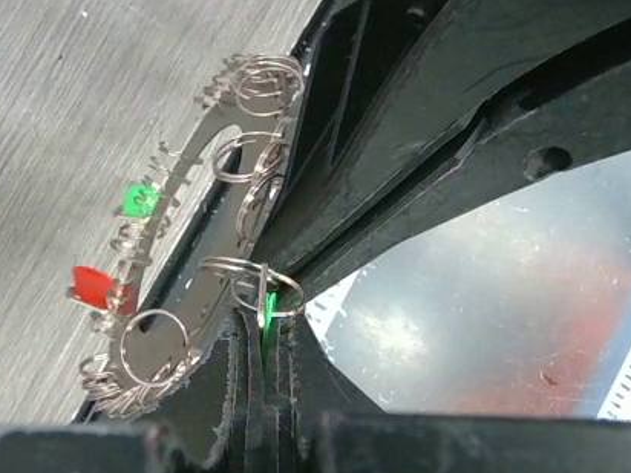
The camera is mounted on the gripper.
Prompt: Depth check: which is nearer the camera, the surface at (x=403, y=68) or the surface at (x=297, y=267)?
(1) the surface at (x=297, y=267)
(2) the surface at (x=403, y=68)
Response: (2)

Prompt: Depth ordering question: the surface at (x=524, y=78) in front of the surface at (x=8, y=109) relative to the camera?
(1) Yes
(2) No
Response: (1)

Prompt: Can you tell how far the surface at (x=607, y=282) is from the camera?
(1) 0.296 m
(2) 0.613 m
(3) 1.267 m
Response: (2)

Prompt: how far the surface at (x=524, y=78) from the surface at (x=297, y=267)
(1) 0.069 m
(2) 0.043 m
Response: (1)

Prompt: Is the surface at (x=156, y=107) nearer than 0.7 m to the camera or not?
(1) No
(2) Yes
Response: (2)

Prompt: Depth of the surface at (x=63, y=213) from the viewer?
(1) 0.648 m
(2) 0.380 m
Response: (2)

Prompt: Any idea how far the surface at (x=607, y=282) is from the surface at (x=8, y=109)?
(1) 0.556 m
(2) 1.334 m
(3) 0.359 m
(4) 0.861 m
Response: (1)

